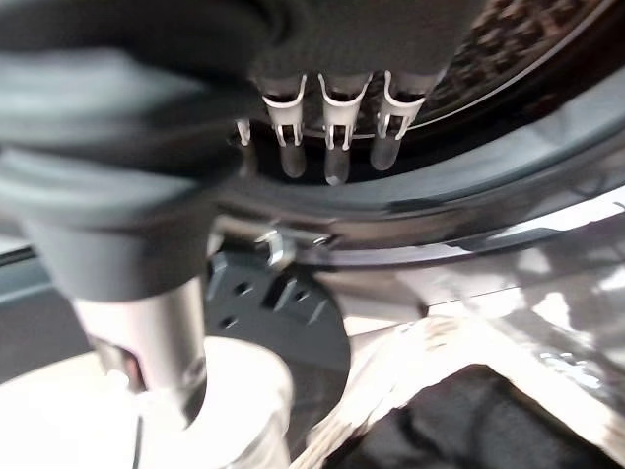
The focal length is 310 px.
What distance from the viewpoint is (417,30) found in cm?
7.1

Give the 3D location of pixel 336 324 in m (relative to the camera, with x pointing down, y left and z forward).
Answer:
(0.076, -0.020, 0.259)

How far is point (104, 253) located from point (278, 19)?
0.06 metres

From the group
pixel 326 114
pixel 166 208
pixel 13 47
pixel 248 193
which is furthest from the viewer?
pixel 248 193

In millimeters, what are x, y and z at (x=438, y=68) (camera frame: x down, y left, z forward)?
(-42, -32, 84)

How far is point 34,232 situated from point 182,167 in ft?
0.12

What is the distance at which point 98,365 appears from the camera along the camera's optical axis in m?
0.19

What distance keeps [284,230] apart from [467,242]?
14.7 centimetres

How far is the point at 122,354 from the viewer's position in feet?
0.28

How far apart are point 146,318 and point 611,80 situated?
271 millimetres

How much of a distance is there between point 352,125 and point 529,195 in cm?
15.7

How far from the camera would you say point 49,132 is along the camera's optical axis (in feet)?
0.16

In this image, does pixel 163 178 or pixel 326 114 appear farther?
pixel 326 114

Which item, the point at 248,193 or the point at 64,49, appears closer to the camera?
the point at 64,49

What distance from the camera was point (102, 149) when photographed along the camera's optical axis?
0.05 metres

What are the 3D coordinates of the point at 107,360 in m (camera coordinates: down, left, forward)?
(0.037, 0.061, 0.088)

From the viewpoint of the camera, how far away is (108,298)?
75mm

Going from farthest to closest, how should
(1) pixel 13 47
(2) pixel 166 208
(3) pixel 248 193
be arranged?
(3) pixel 248 193
(2) pixel 166 208
(1) pixel 13 47

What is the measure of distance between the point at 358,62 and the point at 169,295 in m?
0.08

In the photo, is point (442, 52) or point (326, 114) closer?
point (442, 52)

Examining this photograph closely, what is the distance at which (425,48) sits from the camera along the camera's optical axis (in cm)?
7.6

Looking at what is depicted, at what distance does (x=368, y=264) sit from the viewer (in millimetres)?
254

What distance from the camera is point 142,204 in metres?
0.06
